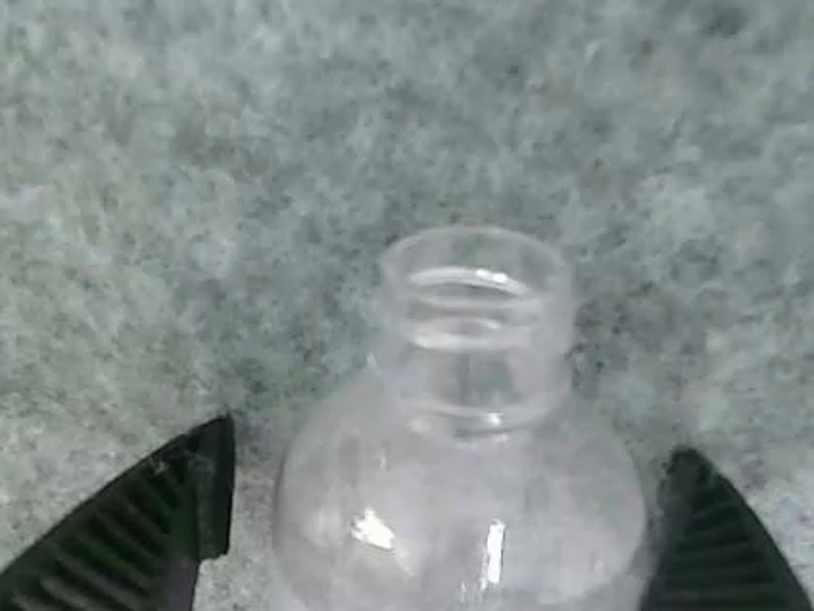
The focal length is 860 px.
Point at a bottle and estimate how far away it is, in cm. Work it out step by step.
Pixel: (463, 552)
Edge pixels: (275, 499), (646, 499)
Span in the image = 646 - 275 = 371 px
True span: about 4.7 cm
Distance from the camera = focal length * true span / span in the image = 860 * 4.7 / 371 = 10.9 cm
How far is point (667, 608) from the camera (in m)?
0.090
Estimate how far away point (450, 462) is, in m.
0.107
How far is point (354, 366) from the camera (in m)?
0.110
